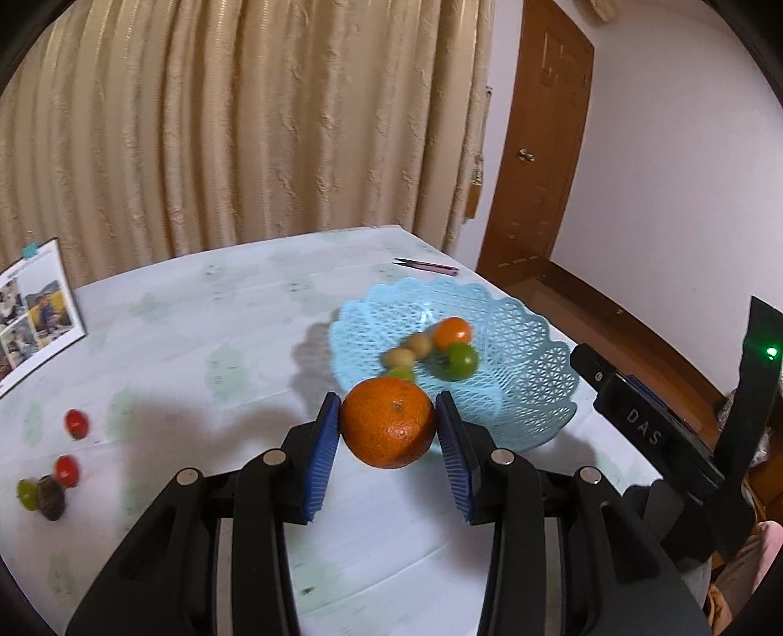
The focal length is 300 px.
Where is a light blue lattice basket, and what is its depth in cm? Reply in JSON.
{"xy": [523, 385], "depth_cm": 26.3}
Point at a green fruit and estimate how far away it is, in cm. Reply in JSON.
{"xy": [460, 356], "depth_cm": 26.2}
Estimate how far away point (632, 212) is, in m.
1.55
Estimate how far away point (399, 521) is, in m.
0.17
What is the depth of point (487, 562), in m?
0.14
